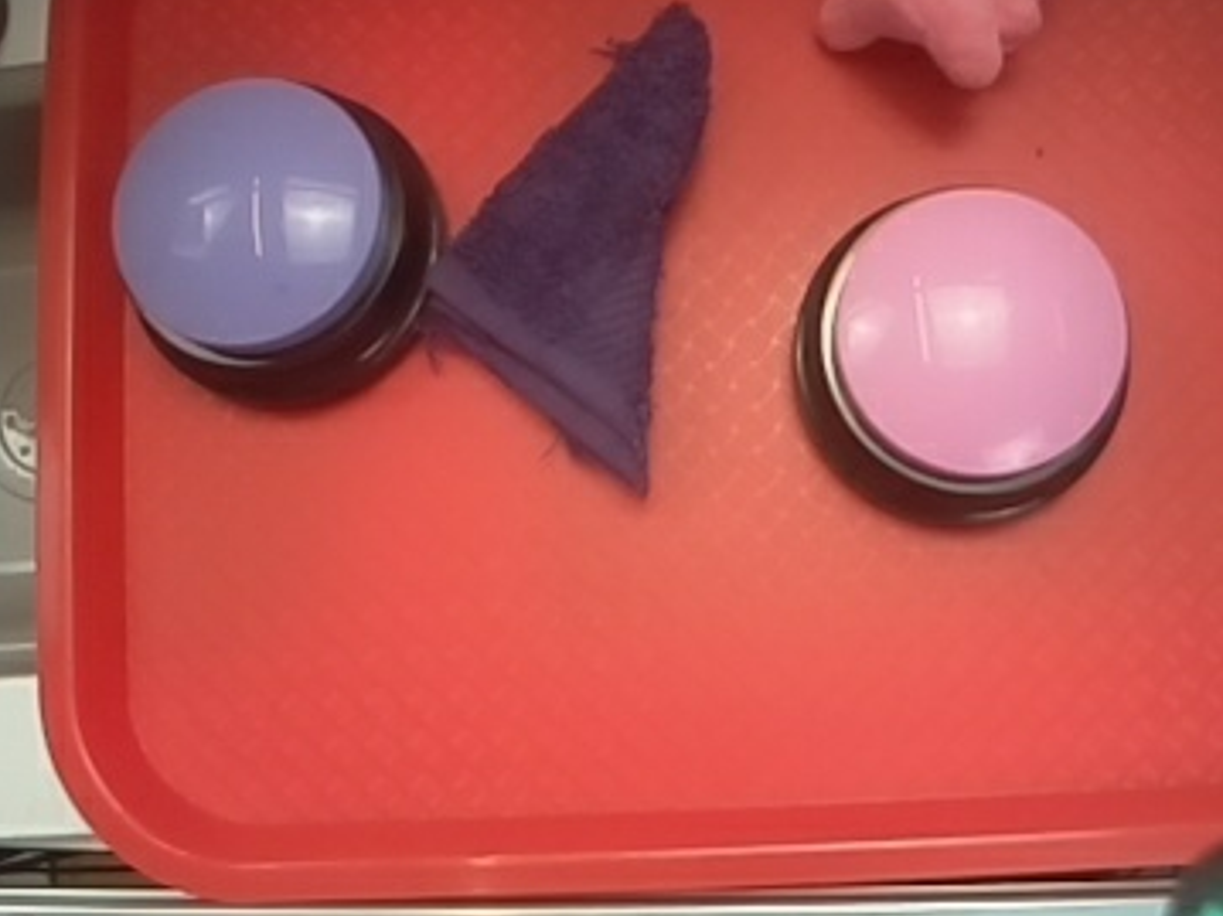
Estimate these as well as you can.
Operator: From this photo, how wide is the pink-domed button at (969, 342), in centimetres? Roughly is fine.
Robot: 8cm
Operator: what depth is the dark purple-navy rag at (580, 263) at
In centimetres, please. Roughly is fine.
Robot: 29cm
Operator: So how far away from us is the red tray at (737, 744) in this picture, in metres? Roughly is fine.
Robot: 0.30m
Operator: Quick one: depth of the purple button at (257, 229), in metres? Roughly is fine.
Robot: 0.28m
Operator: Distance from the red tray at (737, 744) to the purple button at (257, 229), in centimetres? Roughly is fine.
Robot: 18cm
